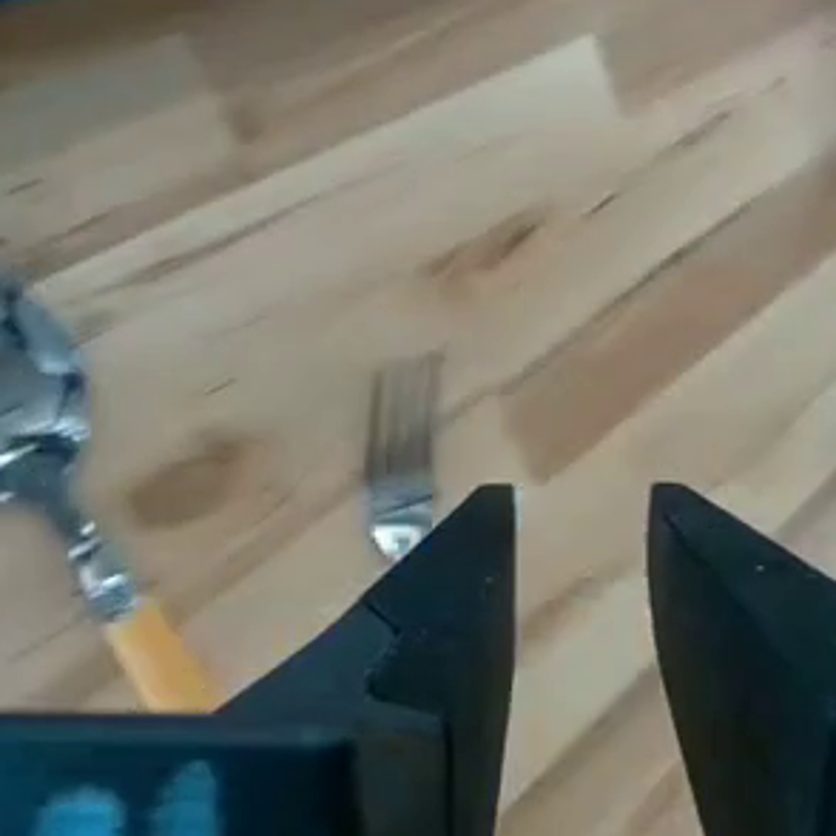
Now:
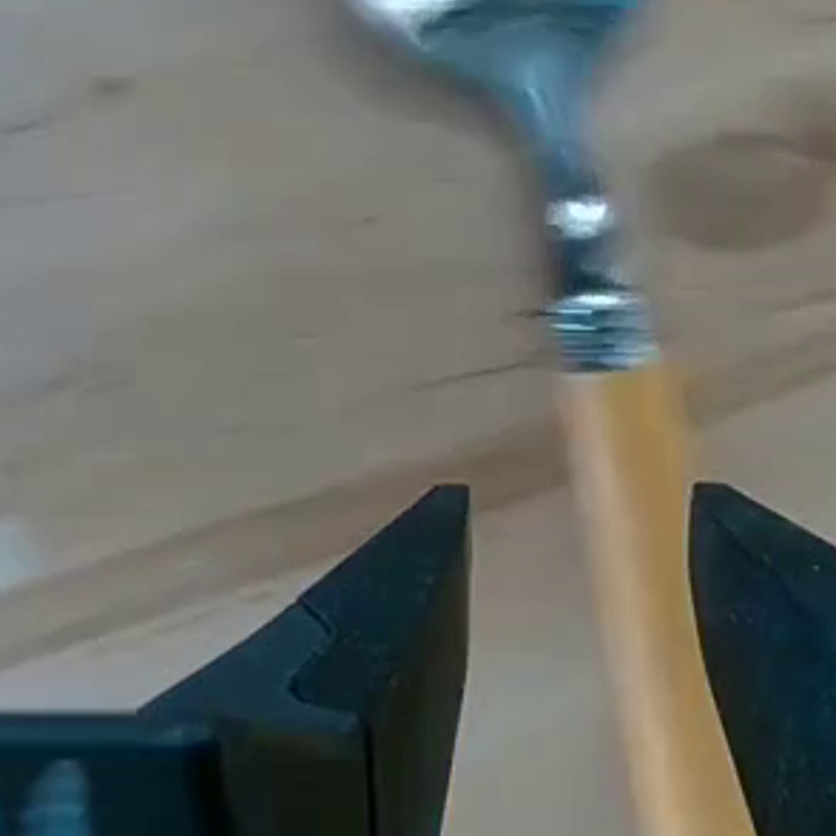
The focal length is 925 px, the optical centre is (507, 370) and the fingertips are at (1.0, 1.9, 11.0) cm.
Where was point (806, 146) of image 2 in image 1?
[212, 457]
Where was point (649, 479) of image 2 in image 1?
[162, 662]
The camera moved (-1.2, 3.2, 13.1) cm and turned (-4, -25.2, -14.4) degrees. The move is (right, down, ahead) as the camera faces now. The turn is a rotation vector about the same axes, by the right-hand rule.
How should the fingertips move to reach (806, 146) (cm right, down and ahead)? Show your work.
In image 1: (212, 457)
Lens distortion: small
Without the rotation = (212, 457) rotated by (4, 25.2, 14.4) degrees = (621, 367)
Parallax in y = 367 − 146 = 221 px
Pixels from centre = 367 − 370 = -3 px
Depth = (focal length × move down − pixels from centre × move ahead) ÷ parallax = (925 × 3.2 − (-3) × 13.1) ÷ 221 = (2960 − (-39.3)) ÷ 221 = 2999.3 ÷ 221 = 13.6 cm
Right of the camera = (x − centre x) × depth ÷ focal length = (806 − 507) × 13.6 ÷ 925 = 4.4 cm
Down from the camera = (y − centre y) × depth ÷ focal length = (146 − 370) × 13.6 ÷ 925 = -3.3 cm
Offset = (right, down, depth) − fingertips = (4.4, -3.3, 13.6) − (1.0, 1.9, 11.0) = (3.4, -5.2, 2.6) cm
Is that point where the fingertips would close? no
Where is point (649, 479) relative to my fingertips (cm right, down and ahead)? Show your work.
In image 1: (162, 662)
Lens distortion: small
Without the rotation = (162, 662) rotated by (4, 25.2, 14.4) degrees = (534, 537)
Parallax in x = 534 − 649 = -115 px
Pixels from centre = 534 − 507 = 27 px
Depth = (focal length × move right − pixels from centre × move ahead) ÷ parallax = (925 × (-1.2) − 27 × 13.1) ÷ (-115) = (-1110 − 353.7) ÷ (-115) = -1463.7 ÷ (-115) = 12.7 cm
Right of the camera = (x − centre x) × depth ÷ focal length = (649 − 507) × 12.7 ÷ 925 = 1.9 cm
Down from the camera = (y − centre y) × depth ÷ focal length = (479 − 370) × 12.7 ÷ 925 = 1.5 cm
Offset = (right, down, depth) − fingertips = (1.9, 1.5, 12.7) − (1.0, 1.9, 11.0) = (0.9, -0.4, 1.7) cm
Is that point where the fingertips would close? no
